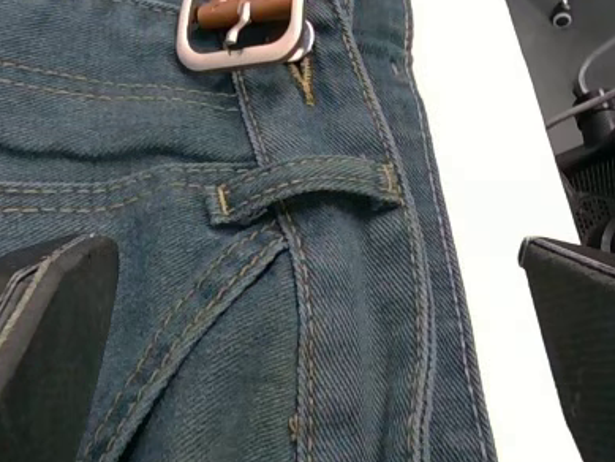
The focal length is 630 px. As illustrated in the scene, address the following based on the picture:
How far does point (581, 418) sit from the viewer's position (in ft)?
0.29

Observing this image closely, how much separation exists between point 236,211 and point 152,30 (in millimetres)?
80

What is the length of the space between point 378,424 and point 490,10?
253 mm

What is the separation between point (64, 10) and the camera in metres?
0.20

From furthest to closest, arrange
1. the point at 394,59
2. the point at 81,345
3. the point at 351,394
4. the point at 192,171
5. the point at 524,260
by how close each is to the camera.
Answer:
the point at 394,59, the point at 192,171, the point at 351,394, the point at 524,260, the point at 81,345

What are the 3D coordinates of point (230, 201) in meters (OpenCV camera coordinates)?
(-0.021, -0.008, 0.163)

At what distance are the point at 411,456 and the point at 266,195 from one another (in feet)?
0.23

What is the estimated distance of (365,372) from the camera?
0.474 feet

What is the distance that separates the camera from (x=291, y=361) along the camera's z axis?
0.466ft

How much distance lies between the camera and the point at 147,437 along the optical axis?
0.413ft

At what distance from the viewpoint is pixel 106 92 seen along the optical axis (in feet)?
0.61

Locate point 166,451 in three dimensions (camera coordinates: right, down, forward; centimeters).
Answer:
(-2.9, 4.4, 12.4)

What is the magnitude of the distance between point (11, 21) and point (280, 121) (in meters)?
0.09

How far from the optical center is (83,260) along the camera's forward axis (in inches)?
3.29

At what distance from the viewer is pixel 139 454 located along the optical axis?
124mm

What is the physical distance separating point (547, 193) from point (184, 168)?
0.17 meters

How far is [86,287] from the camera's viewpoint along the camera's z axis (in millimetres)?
85

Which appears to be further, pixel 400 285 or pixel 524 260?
pixel 400 285

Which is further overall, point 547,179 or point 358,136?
point 547,179

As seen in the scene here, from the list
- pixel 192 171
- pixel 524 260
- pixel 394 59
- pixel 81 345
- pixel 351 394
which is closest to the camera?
pixel 81 345

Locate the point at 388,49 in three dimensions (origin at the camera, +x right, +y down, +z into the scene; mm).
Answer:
(30, -68, 233)

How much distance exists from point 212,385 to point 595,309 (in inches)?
3.17

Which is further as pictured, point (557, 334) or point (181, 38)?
point (181, 38)
